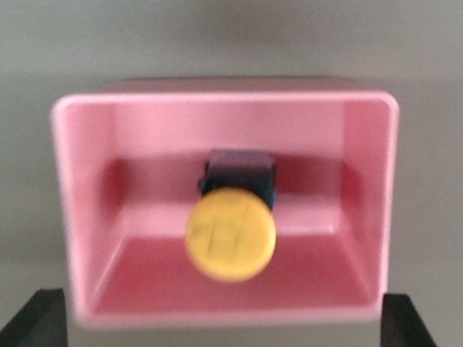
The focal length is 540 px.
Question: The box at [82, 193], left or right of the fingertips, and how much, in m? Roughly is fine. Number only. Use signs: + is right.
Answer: -0.07

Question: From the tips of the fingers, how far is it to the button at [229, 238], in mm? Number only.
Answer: 61

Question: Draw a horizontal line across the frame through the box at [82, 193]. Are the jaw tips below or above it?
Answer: below

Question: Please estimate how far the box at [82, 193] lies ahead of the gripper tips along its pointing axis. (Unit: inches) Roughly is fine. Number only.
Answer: 3

